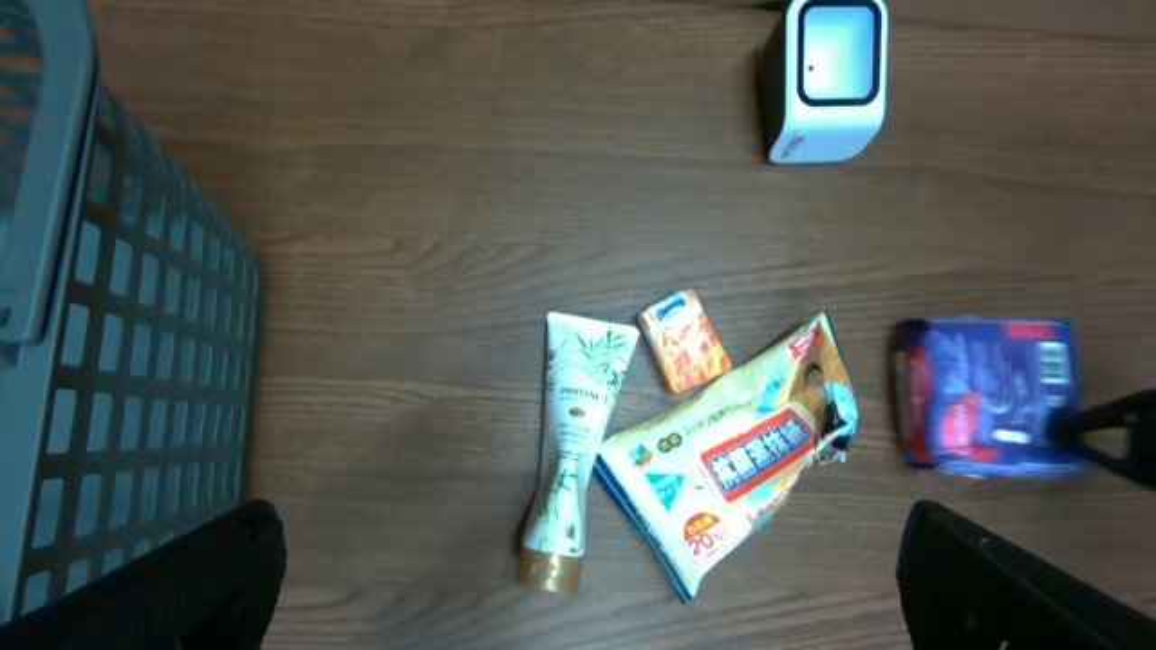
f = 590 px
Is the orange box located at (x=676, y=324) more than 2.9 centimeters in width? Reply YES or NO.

YES.

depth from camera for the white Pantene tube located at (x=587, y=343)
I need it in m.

0.481 meters or so.

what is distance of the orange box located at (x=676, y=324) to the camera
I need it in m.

Roughly 0.483 meters.

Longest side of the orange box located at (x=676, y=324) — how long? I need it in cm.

Looks like 7.4 centimeters.

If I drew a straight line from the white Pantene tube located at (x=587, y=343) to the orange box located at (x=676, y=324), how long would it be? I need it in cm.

Close to 7.5 centimeters.

